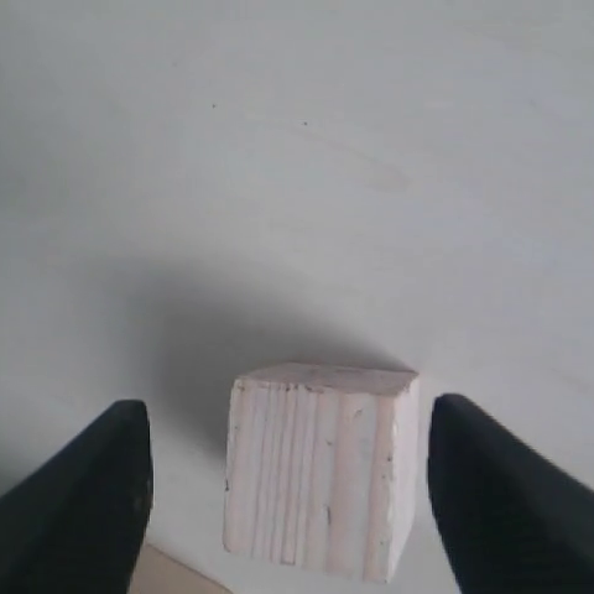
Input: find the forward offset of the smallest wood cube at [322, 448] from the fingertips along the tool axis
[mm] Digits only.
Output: 45
